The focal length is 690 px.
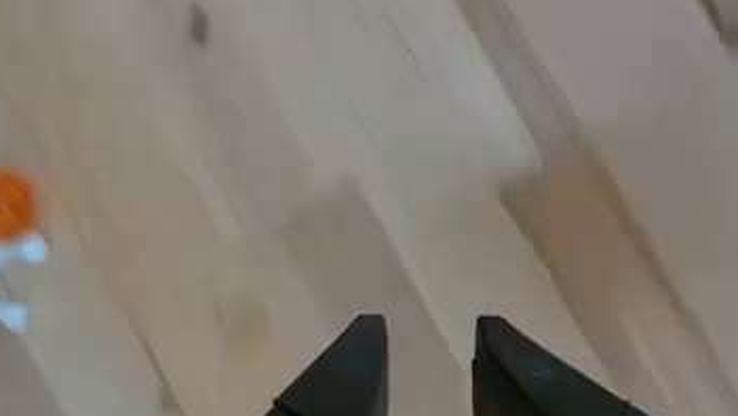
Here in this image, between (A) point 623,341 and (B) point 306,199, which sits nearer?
(A) point 623,341

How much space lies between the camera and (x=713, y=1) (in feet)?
0.465

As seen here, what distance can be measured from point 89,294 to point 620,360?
15.7cm

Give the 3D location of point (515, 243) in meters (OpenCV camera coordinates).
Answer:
(0.035, 0.009, 0.164)

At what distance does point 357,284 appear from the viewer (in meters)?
0.181

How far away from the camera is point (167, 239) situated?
0.657 ft

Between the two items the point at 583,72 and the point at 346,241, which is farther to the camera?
the point at 346,241

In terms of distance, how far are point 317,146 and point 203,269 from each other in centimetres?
5.1

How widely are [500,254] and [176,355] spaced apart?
10.4 cm

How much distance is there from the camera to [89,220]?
210 mm

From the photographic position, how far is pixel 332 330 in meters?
0.186

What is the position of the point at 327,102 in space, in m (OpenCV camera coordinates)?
(-0.010, -0.027, 0.176)

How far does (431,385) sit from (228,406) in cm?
6.4

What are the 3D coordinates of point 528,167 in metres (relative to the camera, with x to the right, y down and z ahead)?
(0.037, -0.009, 0.160)

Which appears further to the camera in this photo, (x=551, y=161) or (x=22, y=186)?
(x=22, y=186)

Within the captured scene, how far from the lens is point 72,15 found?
20.0 centimetres

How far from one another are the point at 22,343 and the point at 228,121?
0.112 metres

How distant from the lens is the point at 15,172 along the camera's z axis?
0.712ft

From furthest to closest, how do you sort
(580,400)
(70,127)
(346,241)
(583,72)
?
(70,127) → (346,241) → (583,72) → (580,400)

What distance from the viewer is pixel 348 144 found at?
6.91 inches

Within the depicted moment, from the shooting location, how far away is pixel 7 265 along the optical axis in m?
0.224

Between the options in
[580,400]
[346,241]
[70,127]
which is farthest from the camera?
[70,127]

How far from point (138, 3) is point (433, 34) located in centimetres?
8.5
